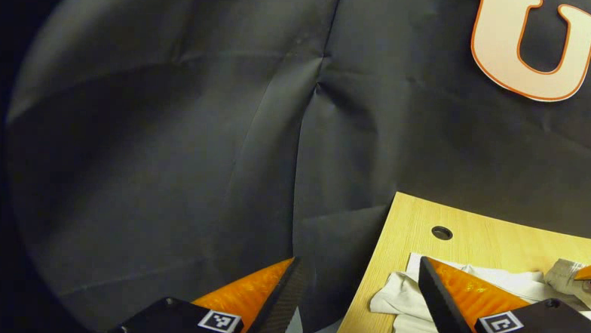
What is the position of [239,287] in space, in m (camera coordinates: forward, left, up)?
(0.111, 0.034, -0.071)

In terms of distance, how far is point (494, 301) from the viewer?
63 mm

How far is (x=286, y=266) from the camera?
13.4 centimetres

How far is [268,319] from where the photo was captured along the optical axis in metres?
0.08

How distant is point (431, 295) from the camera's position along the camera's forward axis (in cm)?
9.8

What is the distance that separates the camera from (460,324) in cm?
5.9

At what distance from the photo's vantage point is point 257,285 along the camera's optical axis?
11.4 cm

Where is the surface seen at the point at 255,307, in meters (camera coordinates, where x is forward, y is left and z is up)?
(0.092, 0.024, -0.071)

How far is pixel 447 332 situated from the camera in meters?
0.07

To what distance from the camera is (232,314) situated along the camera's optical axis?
86 mm
